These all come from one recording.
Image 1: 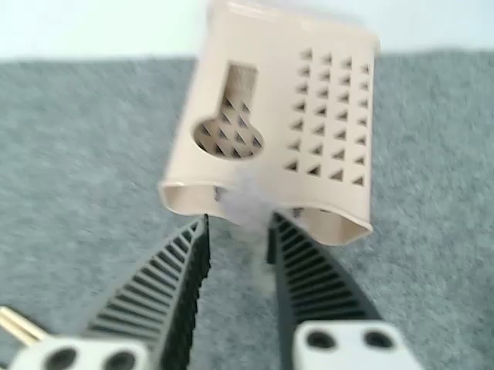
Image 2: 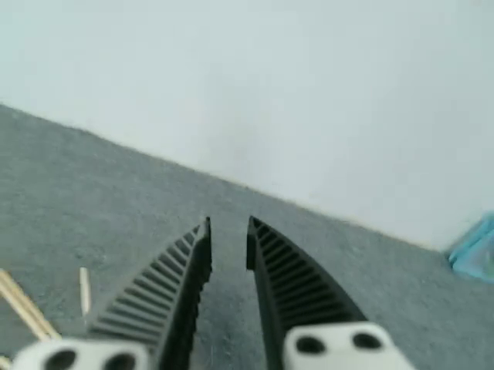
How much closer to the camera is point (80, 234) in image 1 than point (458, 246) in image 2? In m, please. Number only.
0.269
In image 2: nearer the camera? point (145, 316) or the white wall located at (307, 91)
point (145, 316)
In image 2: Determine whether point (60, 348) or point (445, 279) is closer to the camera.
point (60, 348)
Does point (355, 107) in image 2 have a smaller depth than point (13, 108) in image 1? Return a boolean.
False
